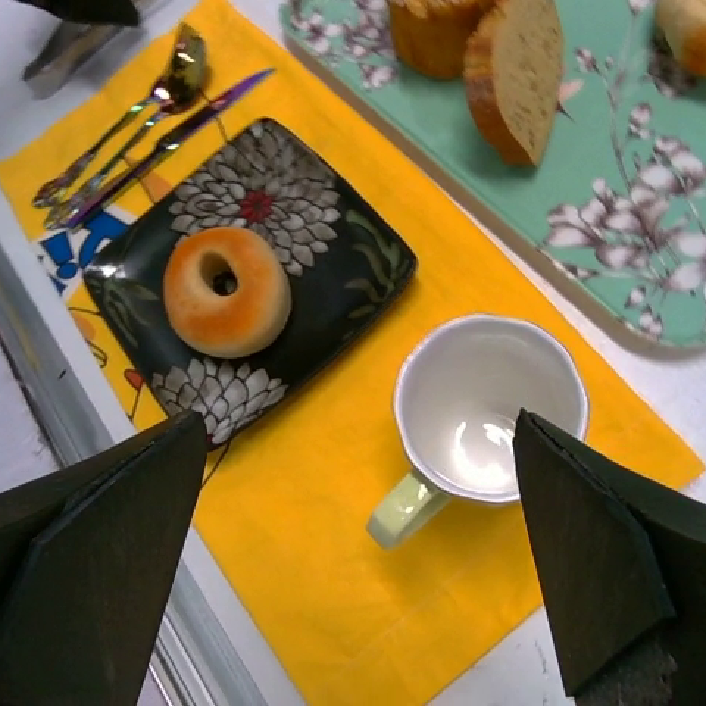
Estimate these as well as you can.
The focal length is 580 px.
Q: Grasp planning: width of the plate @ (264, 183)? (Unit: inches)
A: 8 in
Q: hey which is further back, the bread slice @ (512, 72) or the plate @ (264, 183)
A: the plate
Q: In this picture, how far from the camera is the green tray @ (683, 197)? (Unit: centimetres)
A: 37 cm
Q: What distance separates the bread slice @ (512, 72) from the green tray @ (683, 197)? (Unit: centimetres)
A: 14 cm
